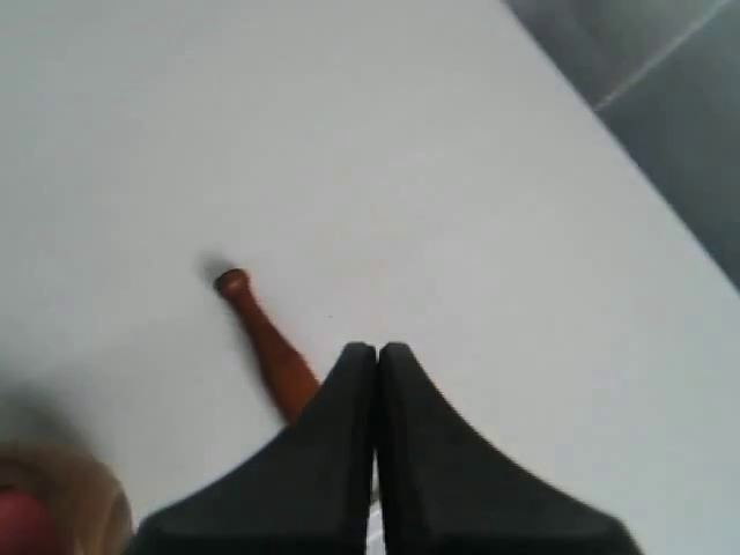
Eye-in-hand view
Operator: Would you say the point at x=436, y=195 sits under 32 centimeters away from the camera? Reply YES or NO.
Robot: NO
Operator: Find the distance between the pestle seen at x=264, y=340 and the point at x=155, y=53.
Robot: Roughly 23.9 centimeters
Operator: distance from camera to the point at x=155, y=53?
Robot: Roughly 44.1 centimeters
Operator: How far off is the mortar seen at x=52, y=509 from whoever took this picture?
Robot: Roughly 24.4 centimeters
